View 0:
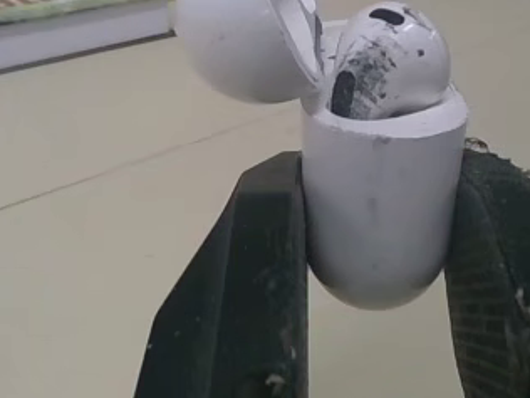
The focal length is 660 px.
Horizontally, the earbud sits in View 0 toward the right.
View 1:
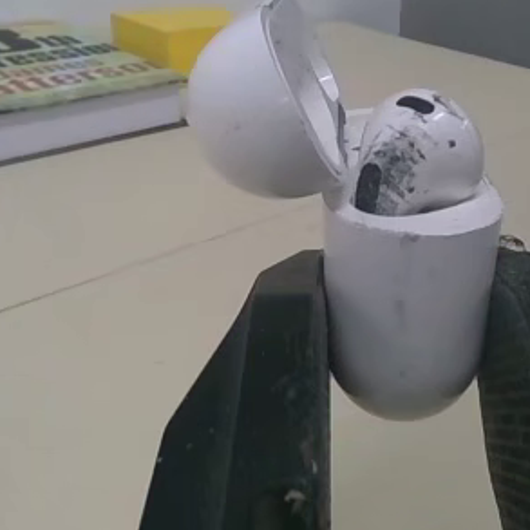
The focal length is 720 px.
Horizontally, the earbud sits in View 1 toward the right.
